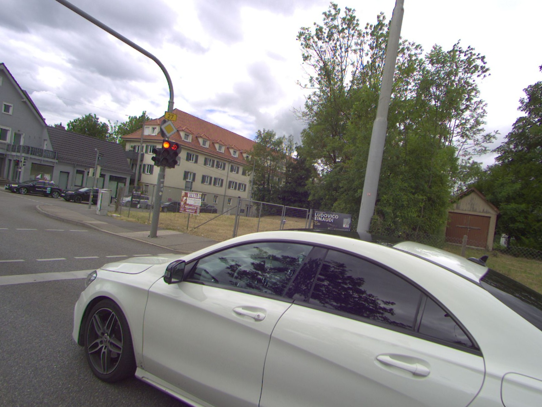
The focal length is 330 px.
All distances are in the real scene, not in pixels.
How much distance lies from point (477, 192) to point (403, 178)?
43.3ft

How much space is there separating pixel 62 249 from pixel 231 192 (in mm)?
54651

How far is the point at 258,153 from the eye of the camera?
142 feet

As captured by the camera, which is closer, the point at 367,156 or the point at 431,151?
the point at 367,156

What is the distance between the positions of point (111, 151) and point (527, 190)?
148ft

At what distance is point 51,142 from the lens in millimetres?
39089

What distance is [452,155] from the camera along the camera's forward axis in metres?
17.8

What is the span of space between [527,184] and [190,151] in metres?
44.2

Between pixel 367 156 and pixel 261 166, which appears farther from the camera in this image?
pixel 261 166

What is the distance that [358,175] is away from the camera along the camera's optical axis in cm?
1047

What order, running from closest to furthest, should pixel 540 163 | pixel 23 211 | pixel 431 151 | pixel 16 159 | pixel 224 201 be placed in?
pixel 431 151 → pixel 23 211 → pixel 540 163 → pixel 16 159 → pixel 224 201

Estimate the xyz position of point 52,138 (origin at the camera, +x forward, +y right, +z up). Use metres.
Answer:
(39.37, -24.62, 7.01)

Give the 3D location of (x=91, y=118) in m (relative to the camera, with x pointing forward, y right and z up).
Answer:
(51.57, -26.59, 12.06)

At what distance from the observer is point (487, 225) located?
20.6m

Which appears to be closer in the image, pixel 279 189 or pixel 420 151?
pixel 420 151

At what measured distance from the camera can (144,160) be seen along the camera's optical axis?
2038 inches

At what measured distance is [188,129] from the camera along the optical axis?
53392mm

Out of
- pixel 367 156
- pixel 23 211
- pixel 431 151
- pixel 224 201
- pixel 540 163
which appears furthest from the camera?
pixel 224 201

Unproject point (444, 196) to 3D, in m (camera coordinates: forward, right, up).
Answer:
(13.20, 7.05, 0.29)

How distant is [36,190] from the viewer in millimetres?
31363

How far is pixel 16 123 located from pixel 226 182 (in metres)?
30.5

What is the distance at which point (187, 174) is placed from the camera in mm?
53267

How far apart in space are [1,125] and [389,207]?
141ft
